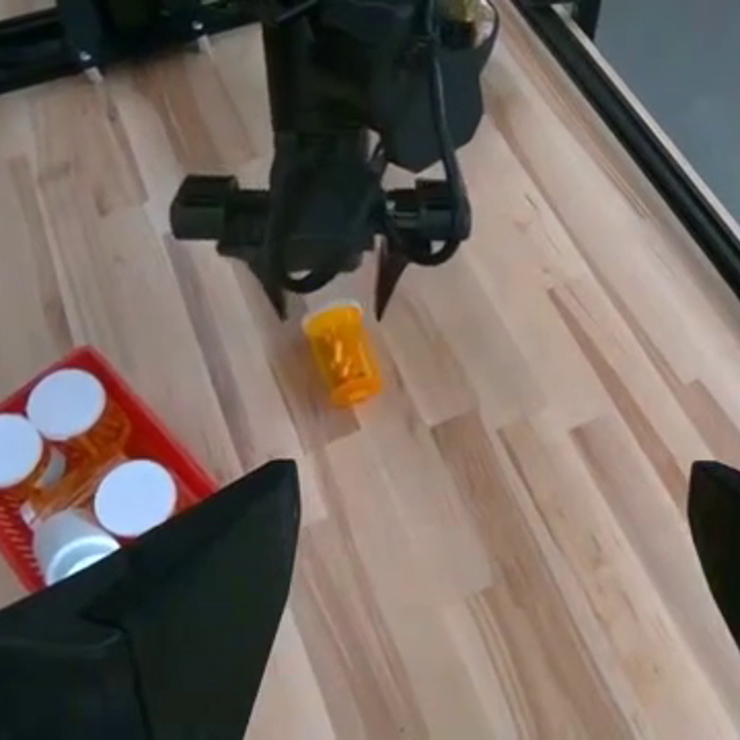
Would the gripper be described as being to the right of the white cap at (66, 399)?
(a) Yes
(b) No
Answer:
a
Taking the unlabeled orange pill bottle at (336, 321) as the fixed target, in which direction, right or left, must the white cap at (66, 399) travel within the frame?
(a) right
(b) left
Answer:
a
